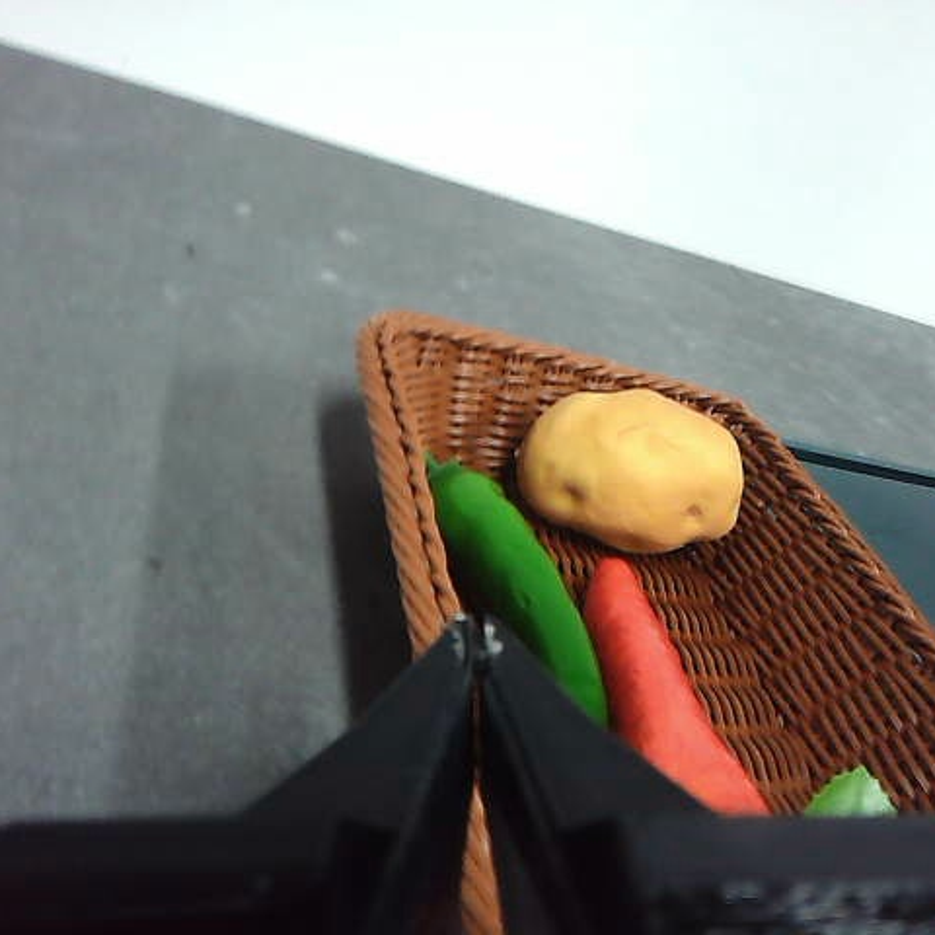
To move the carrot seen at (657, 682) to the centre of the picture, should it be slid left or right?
left
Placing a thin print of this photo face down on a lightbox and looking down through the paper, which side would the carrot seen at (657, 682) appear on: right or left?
left
